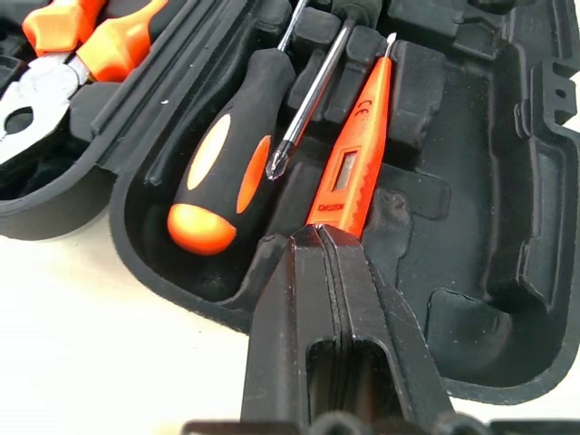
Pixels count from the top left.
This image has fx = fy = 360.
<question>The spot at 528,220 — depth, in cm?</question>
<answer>About 12 centimeters</answer>
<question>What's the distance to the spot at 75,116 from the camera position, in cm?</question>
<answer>About 12 centimeters</answer>
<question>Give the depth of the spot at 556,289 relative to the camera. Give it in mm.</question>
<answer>About 107 millimeters</answer>
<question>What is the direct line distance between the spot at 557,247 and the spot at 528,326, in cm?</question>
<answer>About 3 centimeters</answer>
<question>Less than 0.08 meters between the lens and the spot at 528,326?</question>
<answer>Nope</answer>
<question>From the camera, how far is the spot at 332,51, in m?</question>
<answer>About 0.14 meters</answer>
